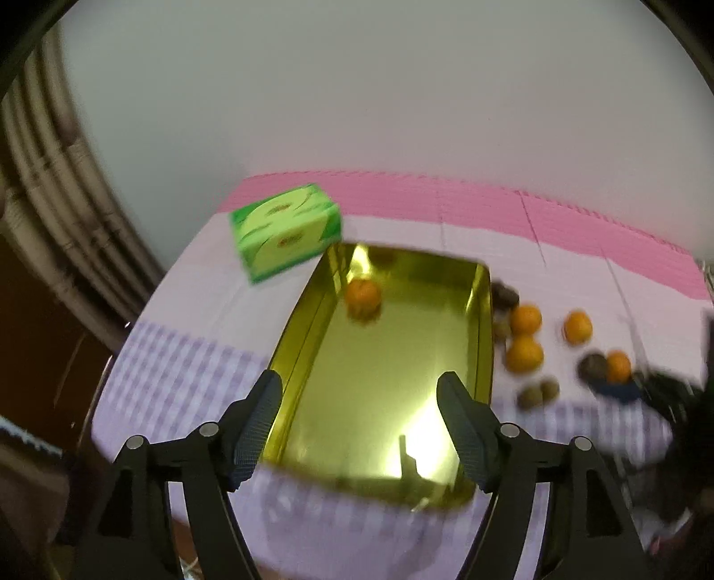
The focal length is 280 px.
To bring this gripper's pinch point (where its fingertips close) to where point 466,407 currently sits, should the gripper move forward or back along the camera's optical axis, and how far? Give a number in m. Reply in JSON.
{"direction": "back", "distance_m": 0.046}

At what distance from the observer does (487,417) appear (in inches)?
3.06

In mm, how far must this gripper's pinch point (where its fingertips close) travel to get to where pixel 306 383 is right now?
123

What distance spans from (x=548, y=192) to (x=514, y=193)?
0.085 m

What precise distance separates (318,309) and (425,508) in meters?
0.215

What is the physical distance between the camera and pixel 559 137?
307mm

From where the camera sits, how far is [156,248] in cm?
86.9

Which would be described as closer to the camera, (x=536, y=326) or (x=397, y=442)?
(x=397, y=442)

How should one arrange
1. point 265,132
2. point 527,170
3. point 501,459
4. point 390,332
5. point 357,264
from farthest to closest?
1. point 265,132
2. point 527,170
3. point 357,264
4. point 390,332
5. point 501,459

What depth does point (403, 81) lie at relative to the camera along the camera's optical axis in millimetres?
326

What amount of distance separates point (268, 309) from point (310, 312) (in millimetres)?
54

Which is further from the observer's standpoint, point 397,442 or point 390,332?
point 390,332

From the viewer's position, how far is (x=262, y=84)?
1.185 ft

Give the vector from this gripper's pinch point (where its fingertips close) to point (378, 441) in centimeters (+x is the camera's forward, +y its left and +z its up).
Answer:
(7.0, -1.6, -7.7)

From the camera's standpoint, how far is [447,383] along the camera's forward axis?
99 mm

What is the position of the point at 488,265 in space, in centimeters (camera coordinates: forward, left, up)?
(30.4, -15.7, 4.5)

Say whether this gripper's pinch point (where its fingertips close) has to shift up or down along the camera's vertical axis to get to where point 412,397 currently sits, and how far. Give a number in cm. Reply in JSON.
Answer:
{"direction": "down", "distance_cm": 4.6}

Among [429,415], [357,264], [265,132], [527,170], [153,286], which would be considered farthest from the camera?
[153,286]

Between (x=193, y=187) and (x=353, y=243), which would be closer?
(x=353, y=243)

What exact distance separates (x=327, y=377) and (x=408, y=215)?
0.256 m

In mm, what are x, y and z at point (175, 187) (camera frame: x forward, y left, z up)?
(601, 519, 327)

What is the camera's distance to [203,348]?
26.9cm

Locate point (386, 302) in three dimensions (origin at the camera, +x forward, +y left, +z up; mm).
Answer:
(283, -29, 0)

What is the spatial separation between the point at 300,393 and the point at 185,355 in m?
0.151

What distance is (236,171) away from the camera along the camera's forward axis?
0.536m

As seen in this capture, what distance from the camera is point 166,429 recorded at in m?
0.210

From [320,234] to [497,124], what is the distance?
34.5cm
